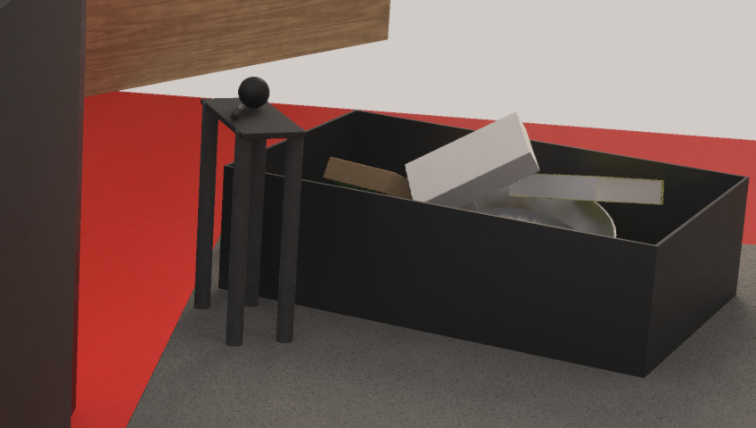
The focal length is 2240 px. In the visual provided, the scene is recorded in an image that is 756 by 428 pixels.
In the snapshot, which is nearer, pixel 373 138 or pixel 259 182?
pixel 259 182

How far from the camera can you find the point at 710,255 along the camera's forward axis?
9.689 feet

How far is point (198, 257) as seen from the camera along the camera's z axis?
289.7 cm

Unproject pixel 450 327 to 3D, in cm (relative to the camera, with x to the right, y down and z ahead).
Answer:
(9.3, 14.5, 286.7)

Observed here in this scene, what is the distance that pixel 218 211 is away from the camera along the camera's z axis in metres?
6.459

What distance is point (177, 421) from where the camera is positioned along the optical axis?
2533mm

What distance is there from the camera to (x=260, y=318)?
2.893m

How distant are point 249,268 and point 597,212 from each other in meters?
0.511

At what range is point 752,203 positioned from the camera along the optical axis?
690.9 cm

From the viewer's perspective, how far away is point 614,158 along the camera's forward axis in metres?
3.145

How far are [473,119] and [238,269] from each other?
5021 mm

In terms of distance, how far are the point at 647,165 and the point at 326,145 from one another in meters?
0.462

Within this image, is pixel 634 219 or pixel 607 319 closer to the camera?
pixel 607 319

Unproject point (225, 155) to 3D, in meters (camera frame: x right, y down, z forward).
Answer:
(-0.482, -0.184, 7.069)

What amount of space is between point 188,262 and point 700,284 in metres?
3.182

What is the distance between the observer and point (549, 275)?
2791mm

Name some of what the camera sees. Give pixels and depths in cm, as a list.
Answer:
- book (589, 188): 293.3 cm
- box (473, 165): 294.9 cm

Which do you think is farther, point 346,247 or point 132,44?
point 132,44
